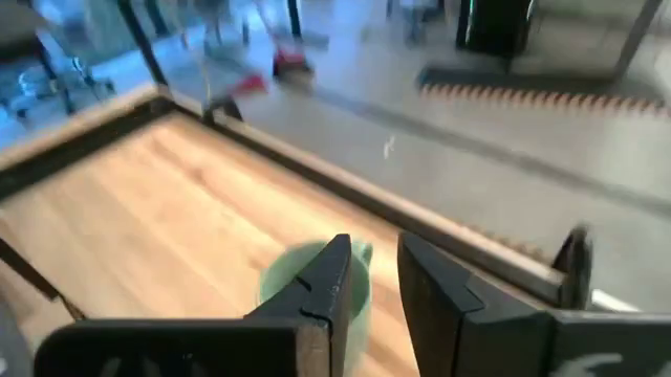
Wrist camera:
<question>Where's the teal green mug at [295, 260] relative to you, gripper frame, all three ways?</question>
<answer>It needs 2.0in left, 4.0in down and 6.0in forward.</answer>
